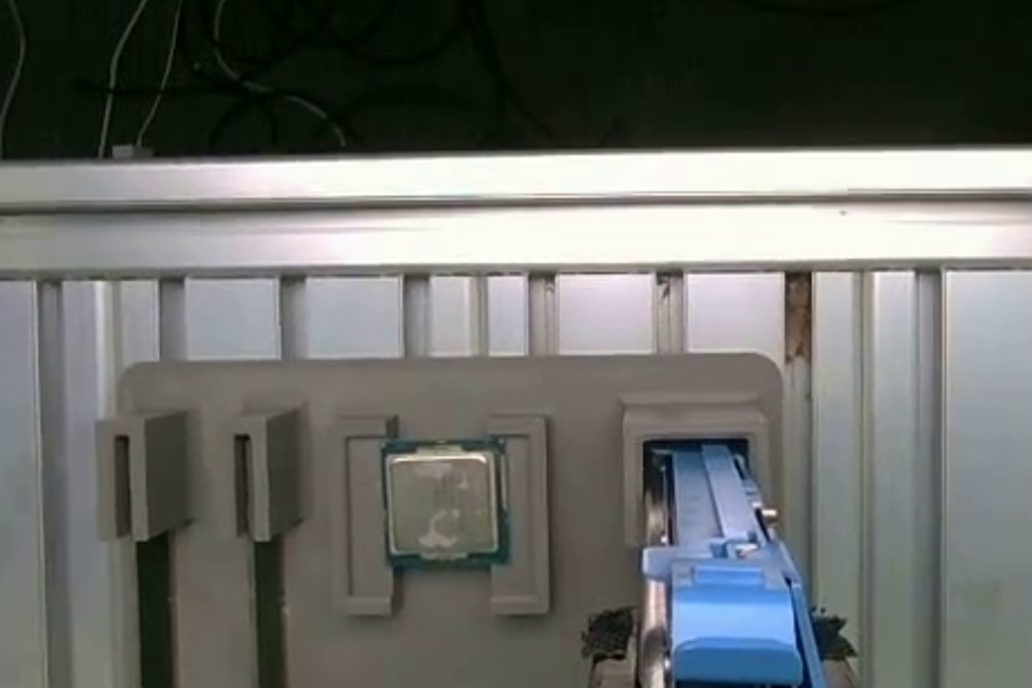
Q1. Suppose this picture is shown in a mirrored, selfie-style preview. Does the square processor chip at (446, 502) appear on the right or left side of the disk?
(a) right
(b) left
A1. a

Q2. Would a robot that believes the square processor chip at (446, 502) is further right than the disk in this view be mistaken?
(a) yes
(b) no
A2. a

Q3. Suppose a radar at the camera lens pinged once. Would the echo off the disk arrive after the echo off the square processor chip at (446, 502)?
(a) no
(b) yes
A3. a

